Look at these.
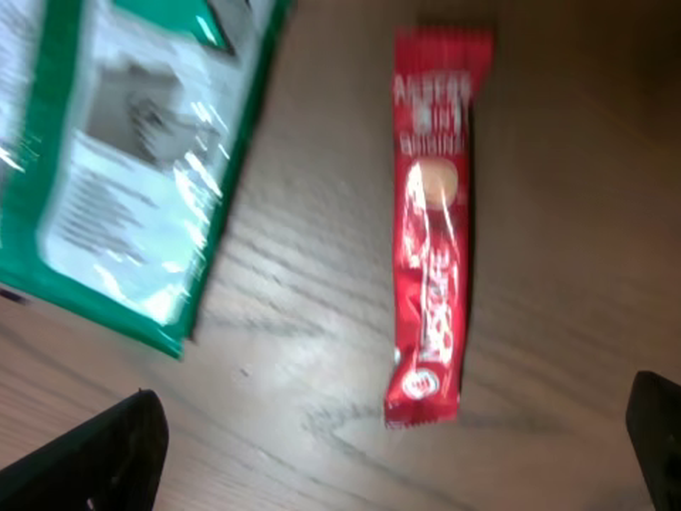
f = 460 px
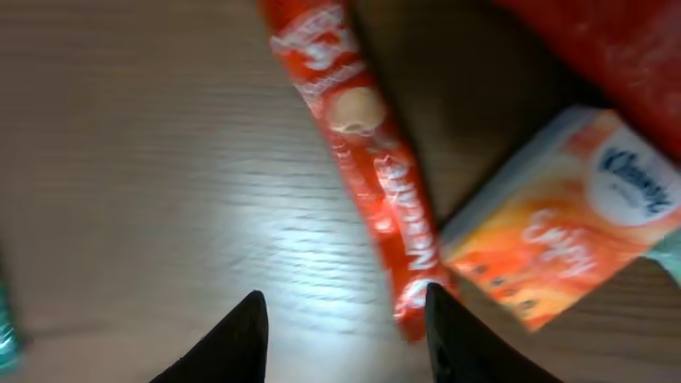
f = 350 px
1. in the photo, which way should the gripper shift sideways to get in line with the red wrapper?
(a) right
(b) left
(a)
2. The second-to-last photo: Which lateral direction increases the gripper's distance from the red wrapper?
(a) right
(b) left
(b)
